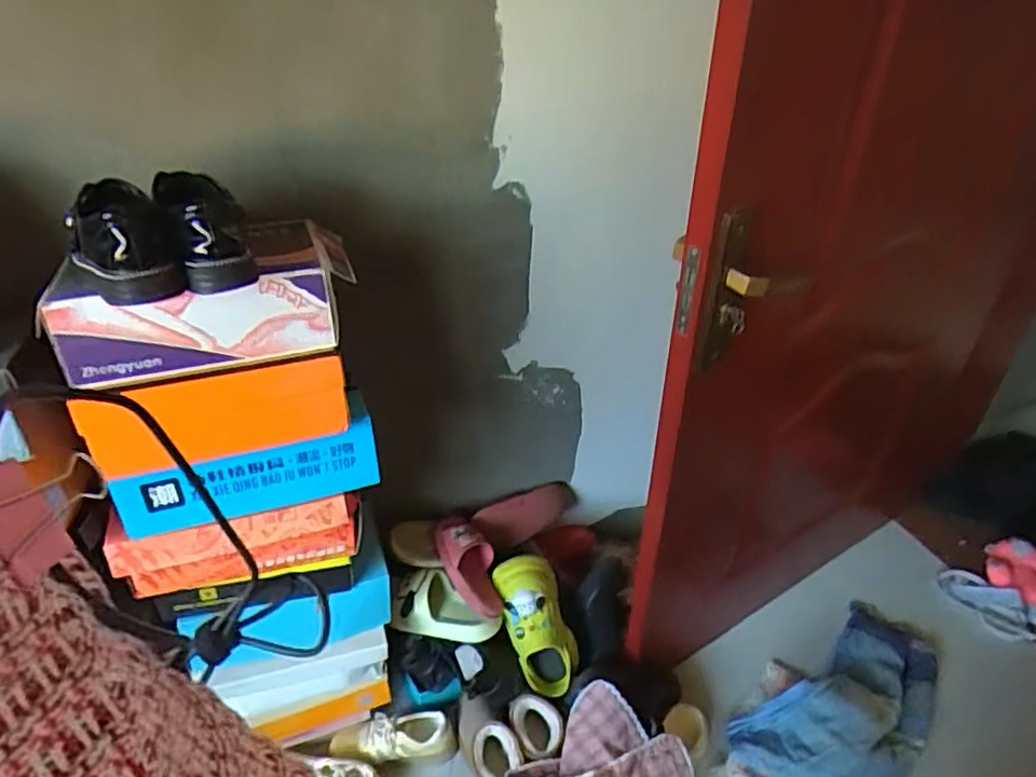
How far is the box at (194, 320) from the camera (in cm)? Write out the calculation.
Opposite edges: (40, 328), (354, 270)
True size across the line of sight: about 39.1 cm
Size in pixels = sqrt((354 - 40)^2 + (328 - 270)^2) = 319 px
Focal length: about 670 px
Distance = focal length * true size / size in pixels = 670 * 39.1 / 319 = 82.1 cm
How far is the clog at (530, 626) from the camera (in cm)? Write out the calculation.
Opposite edges: (516, 555), (560, 697)
True size across the line of sight: about 28.9 cm
Size in pixels = sqrt((560 - 516)^2 + (697 - 555)^2) = 149 px
Distance = focal length * true size / size in pixels = 670 * 28.9 / 149 = 130.0 cm
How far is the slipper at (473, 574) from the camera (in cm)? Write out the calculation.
Opposite edges: (452, 517), (492, 618)
True size across the line of sight: about 21.2 cm
Size in pixels = sqrt((492 - 452)^2 + (618 - 517)^2) = 109 px
Distance = focal length * true size / size in pixels = 670 * 21.2 / 109 = 130.3 cm
